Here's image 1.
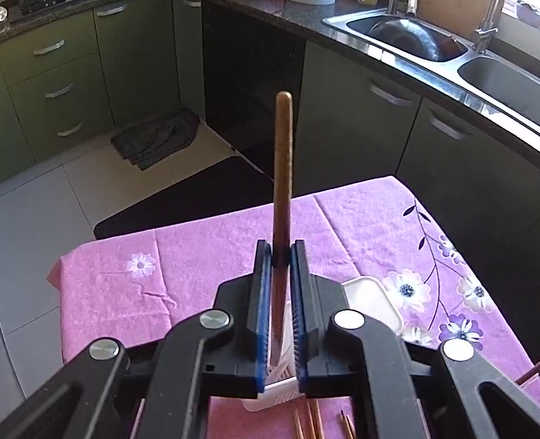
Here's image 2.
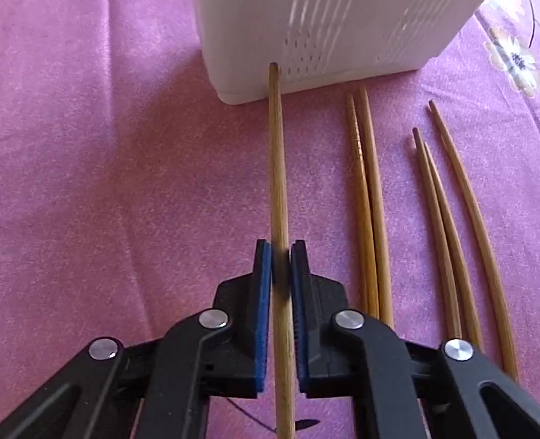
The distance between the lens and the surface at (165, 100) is 16.9cm.
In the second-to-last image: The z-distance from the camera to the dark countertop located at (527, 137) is 59.8cm.
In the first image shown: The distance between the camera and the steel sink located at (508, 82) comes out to 86.8cm.
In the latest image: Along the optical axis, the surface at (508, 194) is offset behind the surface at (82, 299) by 2.6cm.
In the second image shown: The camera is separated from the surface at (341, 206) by 16.6cm.
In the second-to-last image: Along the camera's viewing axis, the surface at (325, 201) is 57.6cm out.
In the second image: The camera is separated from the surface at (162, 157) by 16.4cm.
